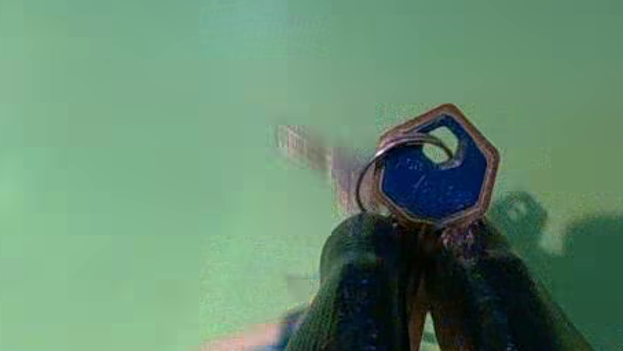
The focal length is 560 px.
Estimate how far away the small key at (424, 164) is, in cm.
9.8
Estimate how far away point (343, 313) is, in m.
0.070
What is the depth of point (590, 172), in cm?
16.4
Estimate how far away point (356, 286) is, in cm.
7.4
